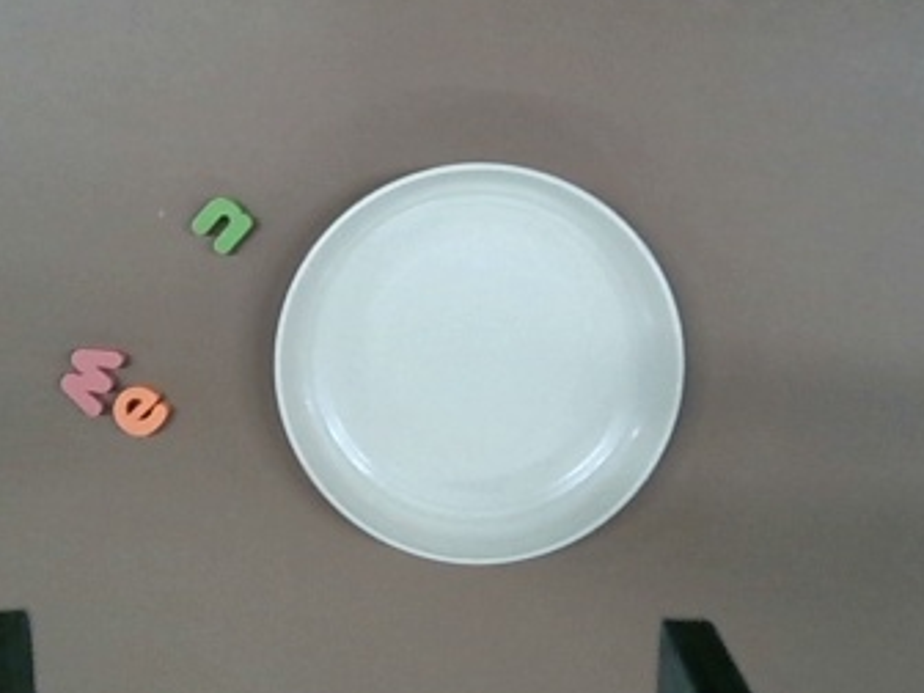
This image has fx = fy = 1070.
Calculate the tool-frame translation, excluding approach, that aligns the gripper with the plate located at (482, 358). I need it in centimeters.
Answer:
right by 4.3, down by 3.5
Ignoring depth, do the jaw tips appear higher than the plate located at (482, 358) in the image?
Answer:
no
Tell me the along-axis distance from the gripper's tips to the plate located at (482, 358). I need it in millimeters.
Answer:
368
